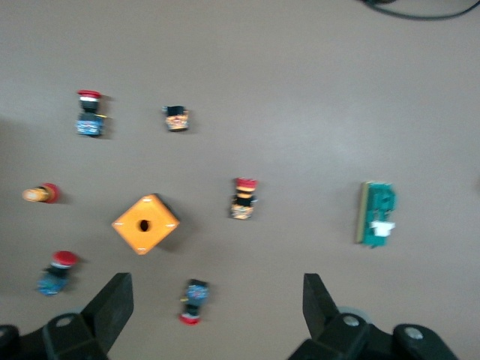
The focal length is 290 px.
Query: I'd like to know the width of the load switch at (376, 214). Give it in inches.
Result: About 2.2 inches
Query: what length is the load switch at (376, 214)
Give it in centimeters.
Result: About 12.3 centimeters
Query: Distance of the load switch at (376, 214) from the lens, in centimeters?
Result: About 53.5 centimeters
